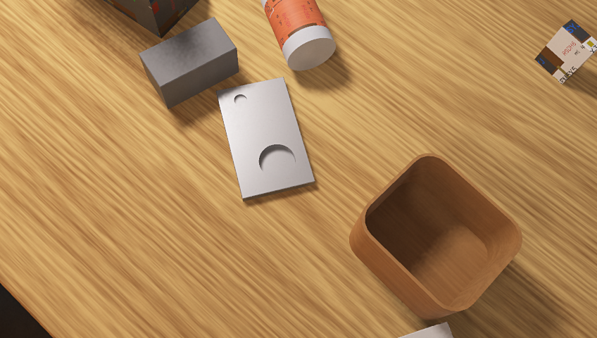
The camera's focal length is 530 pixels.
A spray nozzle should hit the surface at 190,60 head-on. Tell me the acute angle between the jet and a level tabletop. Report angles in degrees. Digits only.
90
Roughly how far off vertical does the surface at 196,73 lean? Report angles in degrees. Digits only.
0
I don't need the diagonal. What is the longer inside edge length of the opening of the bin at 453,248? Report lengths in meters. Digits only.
0.11
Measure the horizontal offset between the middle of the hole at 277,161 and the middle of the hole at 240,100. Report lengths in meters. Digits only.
0.07
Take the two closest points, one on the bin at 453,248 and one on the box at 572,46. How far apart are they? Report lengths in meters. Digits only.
0.19
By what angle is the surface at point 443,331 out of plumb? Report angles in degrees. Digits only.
90
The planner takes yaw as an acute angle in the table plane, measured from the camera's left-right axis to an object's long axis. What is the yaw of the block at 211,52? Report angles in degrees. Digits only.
34
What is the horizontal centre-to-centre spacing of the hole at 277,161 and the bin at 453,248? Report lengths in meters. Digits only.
0.15
